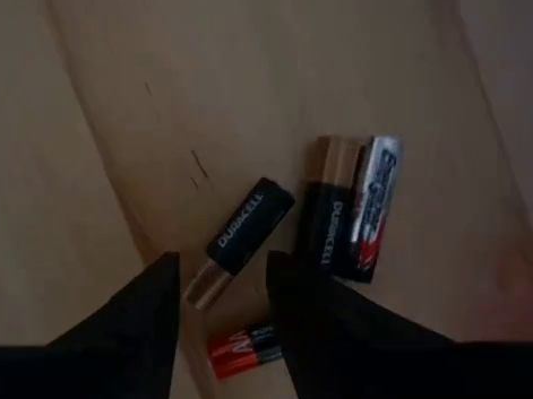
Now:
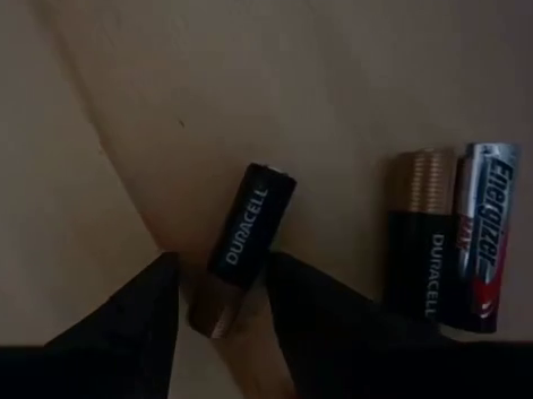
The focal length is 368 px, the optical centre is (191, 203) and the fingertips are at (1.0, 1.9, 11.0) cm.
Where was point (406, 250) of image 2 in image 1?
[316, 213]
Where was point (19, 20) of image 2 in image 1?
out of view
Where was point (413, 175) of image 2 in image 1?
[327, 154]
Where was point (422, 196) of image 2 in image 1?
[332, 171]
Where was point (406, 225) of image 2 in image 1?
[318, 194]
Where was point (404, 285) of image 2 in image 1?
[311, 240]
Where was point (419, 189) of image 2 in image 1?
[330, 165]
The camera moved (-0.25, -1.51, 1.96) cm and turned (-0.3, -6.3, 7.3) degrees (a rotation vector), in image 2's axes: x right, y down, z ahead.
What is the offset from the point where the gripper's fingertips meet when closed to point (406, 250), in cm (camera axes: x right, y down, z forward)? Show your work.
Match in image 1: (316, 213)
Lens distortion: small
Corrected for the turn = (316, 213) rotated by (0.3, 6.3, -7.3) degrees = (363, 192)
Parallax in y = 192 - 250 = -58 px
Pixels from centre = 192 - 203 = -11 px
Depth = (focal length × move down - pixels from centre × move ahead) / parallax = (368 × (-1.51) - (-11) × 1.96) / (-58) = (-555.68 - (-21.56)) / (-58) = -534.12 / (-58) = 9.2 cm
Right of the camera = (x - centre x) × depth / focal length = (406 - 191) × 9.2 / 368 = 5.4 cm
Down from the camera = (y - centre y) × depth / focal length = (250 - 203) × 9.2 / 368 = 1.2 cm
Offset = (right, down, depth) - fingertips = (5.4, 1.2, 9.2) - (1.0, 1.9, 11.0) = (4.4, -0.7, -1.8) cm
Is that point where the fingertips would close? maybe
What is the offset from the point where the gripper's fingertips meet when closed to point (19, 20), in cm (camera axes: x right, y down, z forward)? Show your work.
Match in image 1: out of view, so can't triangulate
Depth by eye ≈ 10.4 cm
Right of the camera = (x - centre x) × depth / focal length = (19 - 191) × 10.4 / 368 = -4.9 cm
Down from the camera = (y - centre y) × depth / focal length = (20 - 203) × 10.4 / 368 = -5.2 cm
Offset = (right, down, depth) - fingertips = (-4.9, -5.2, 10.4) - (1.0, 1.9, 11.0) = (-5.9, -7.1, -0.6) cm
Is that point where the fingertips would close? no
